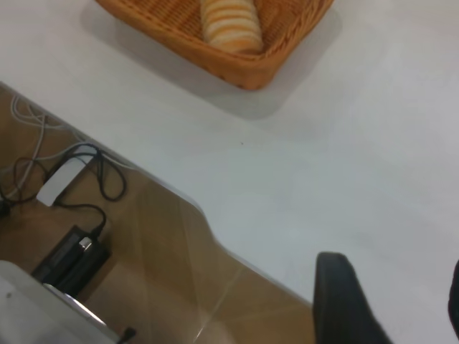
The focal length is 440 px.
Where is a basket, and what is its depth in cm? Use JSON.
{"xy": [247, 61], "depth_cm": 41.1}
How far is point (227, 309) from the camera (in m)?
1.240
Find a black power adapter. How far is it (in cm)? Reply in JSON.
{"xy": [69, 253], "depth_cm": 125.9}
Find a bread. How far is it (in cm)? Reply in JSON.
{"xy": [227, 21], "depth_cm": 47.0}
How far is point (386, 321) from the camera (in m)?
0.398
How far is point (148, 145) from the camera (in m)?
0.481
